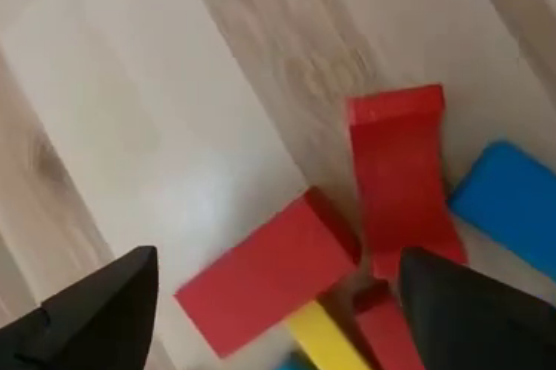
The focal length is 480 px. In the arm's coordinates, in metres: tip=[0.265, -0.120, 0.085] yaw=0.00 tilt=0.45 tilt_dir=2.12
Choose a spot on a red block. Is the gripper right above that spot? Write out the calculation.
Red block: at (298, 253)
Going straight down, the gripper lands at: (309, 248)
Offset right in the image ≈ -0.004 m
Offset up in the image ≈ -0.002 m
Image right, in the arm's axes = (cos(yaw), sin(yaw)) = (cos(0.00), sin(0.00)) = (1.000, 0.000)
Image up, in the arm's axes = (-sin(yaw), cos(yaw)) = (0.000, 1.000)
Move = offset right * image right + offset up * image up = -0.004 * (1.000, 0.000) + (-0.002) * (0.000, 1.000) = (-0.004, -0.002) m
Target = tip + move = (0.265, -0.120) + (-0.004, -0.002) = (0.261, -0.122) m
Length of the move = sqrt((-0.004)^2 + (-0.002)^2) = 0.004 m
Lined up (within 0.02 m)? 0.004 < 0.02, so yes
